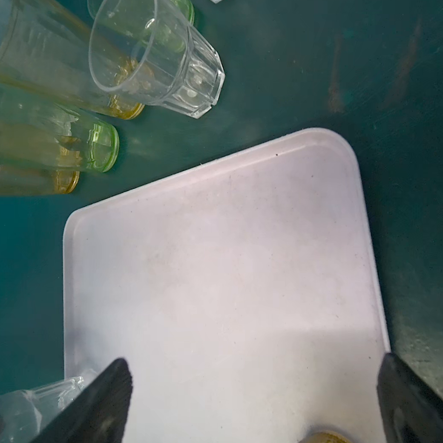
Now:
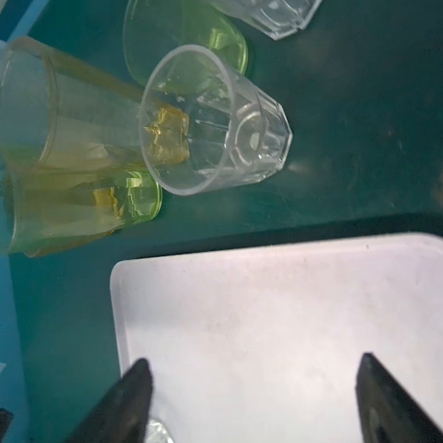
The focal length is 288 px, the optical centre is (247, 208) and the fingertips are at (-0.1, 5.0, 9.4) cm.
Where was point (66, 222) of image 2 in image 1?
[20, 140]
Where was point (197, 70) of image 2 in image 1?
[142, 6]
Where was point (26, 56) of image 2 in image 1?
out of view
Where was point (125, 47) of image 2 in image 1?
out of view
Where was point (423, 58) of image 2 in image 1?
[317, 2]
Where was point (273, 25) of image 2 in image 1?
out of view
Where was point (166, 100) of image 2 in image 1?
[118, 42]
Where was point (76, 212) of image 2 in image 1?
[31, 134]
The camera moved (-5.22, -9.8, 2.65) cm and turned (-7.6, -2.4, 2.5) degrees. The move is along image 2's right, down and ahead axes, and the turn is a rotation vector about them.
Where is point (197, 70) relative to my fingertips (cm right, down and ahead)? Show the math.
Match in image 1: (142, 6)
Lens distortion: small
Without the rotation = (142, 6) rotated by (7.6, 2.4, -2.5) degrees = (134, -48)
Parallax in y = -48 - 70 = -118 px
Pixels from centre = -48 - 208 = -256 px
Depth = (focal length * move down - pixels from centre * move ahead) / parallax = (288 * (-9.8) - (-256) * 2.65) / (-118) = (-2822.4 - (-678.4)) / (-118) = -2144 / (-118) = 18.2 cm
Right of the camera ~ -3.1 cm
Down from the camera ~ -8.1 cm
From the fingertips = (right, down, depth) - fingertips = (-3.1, -8.1, 18.2) - (-0.1, 5.0, 9.4) = (-3.0, -13.1, 8.8) cm
Would closing now pinch that exact spot? no
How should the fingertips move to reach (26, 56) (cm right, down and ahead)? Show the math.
Match in image 1: out of view, so can't triangulate
Depth ~ 18.8 cm
Right of the camera ~ -14.5 cm
Down from the camera ~ -9.3 cm
From the fingertips = (right, down, depth) - fingertips = (-14.5, -9.3, 18.8) - (-0.1, 5.0, 9.4) = (-14.4, -14.3, 9.4) cm
Would closing now pinch that exact spot? no
